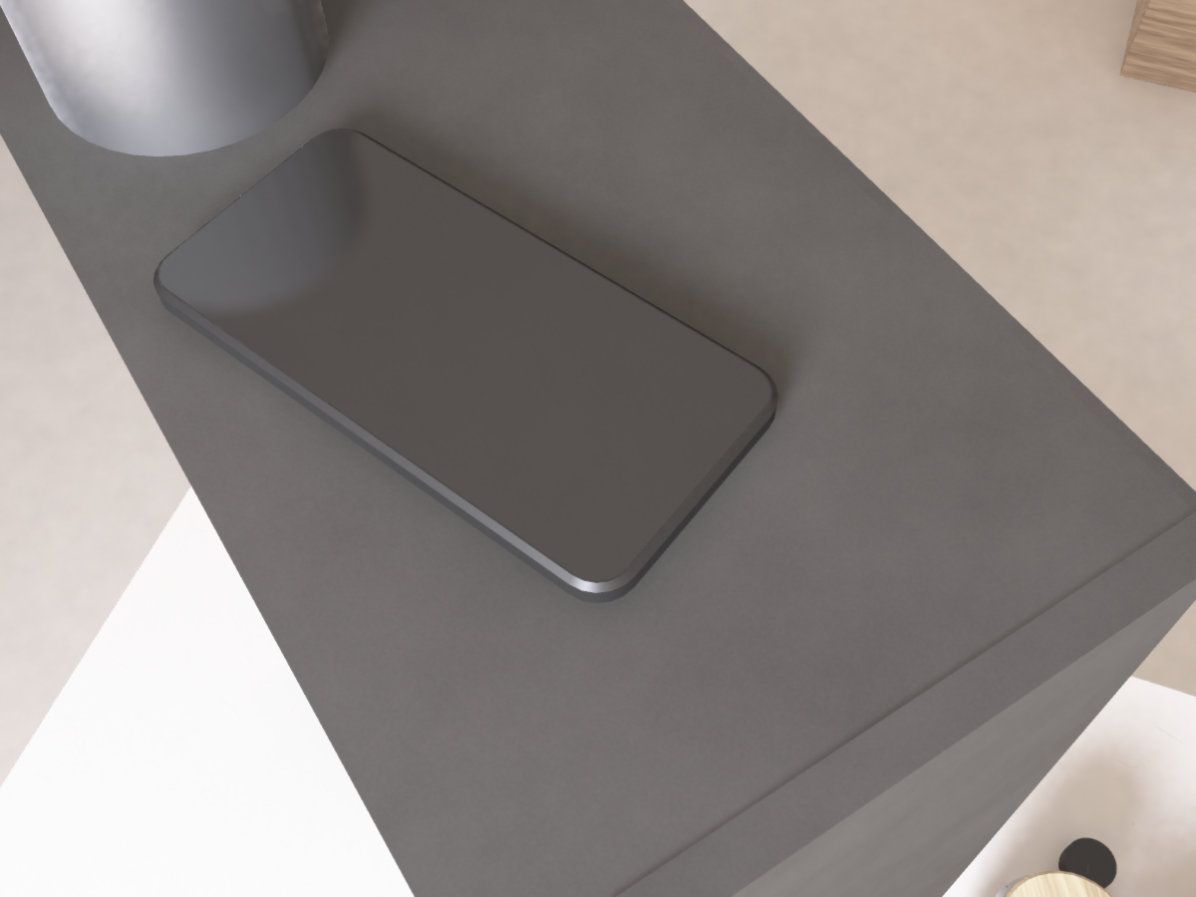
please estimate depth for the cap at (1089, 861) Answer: 859 millimeters.
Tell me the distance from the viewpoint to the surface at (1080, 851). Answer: 863 millimeters.
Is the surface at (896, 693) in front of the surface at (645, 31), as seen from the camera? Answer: Yes.
